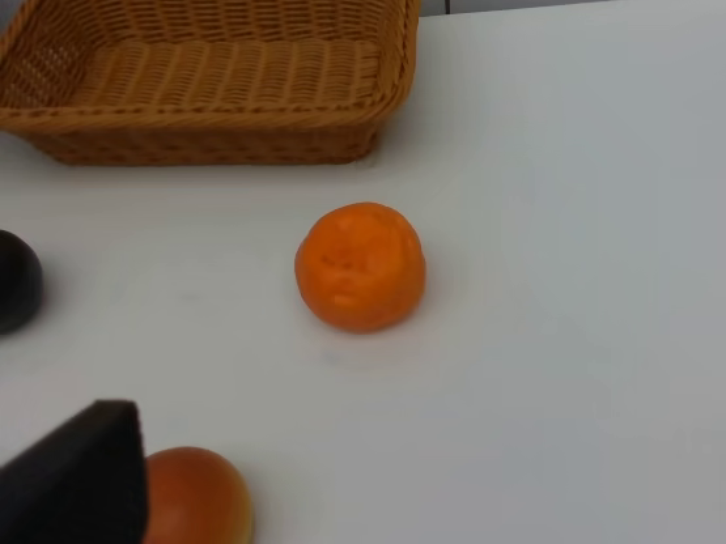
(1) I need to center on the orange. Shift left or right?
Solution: left
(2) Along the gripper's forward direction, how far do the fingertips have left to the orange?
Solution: 11 inches
